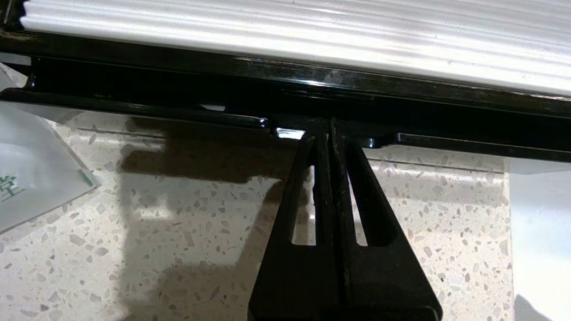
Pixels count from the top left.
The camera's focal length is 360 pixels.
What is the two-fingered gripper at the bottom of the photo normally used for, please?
Grasping and holding objects
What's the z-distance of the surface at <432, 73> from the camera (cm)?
I'd say 11.4cm.
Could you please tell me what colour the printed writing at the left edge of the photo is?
Green
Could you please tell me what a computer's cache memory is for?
Keeping frequently used data quickly accessible
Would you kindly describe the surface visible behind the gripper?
A pale, speckled, stone-like surface
